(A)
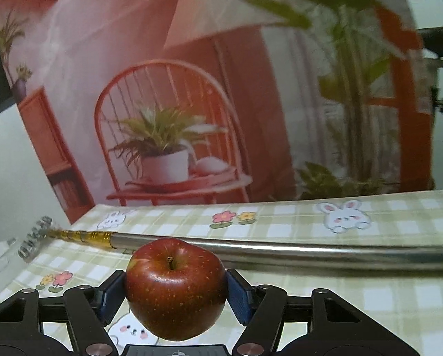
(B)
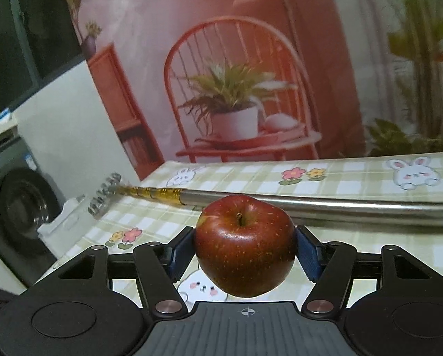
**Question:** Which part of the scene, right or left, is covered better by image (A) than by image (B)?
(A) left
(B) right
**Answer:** B

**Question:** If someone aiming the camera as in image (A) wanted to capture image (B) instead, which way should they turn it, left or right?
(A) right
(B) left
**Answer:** B

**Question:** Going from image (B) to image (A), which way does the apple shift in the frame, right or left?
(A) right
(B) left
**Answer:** B

